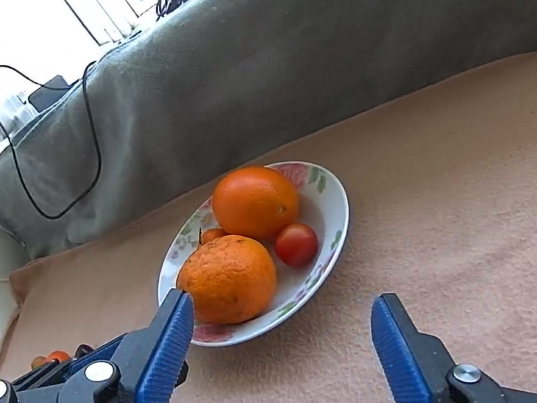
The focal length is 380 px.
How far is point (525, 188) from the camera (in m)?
0.225
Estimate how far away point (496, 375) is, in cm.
15.7
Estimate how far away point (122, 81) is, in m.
0.339
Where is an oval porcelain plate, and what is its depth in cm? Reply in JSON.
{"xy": [322, 194], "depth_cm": 30.3}
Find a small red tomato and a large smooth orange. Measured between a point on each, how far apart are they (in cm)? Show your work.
Small red tomato: at (295, 246), depth ≈ 27.7 cm
Large smooth orange: at (254, 202), depth ≈ 28.7 cm
Gap in the image plane ≈ 4.5 cm
Depth gap = 28.7 - 27.7 = 1.0 cm
Total distance = √(gap in the image plane² + depth gap²) = √(4.5² + 1.0²) = 4.6 cm
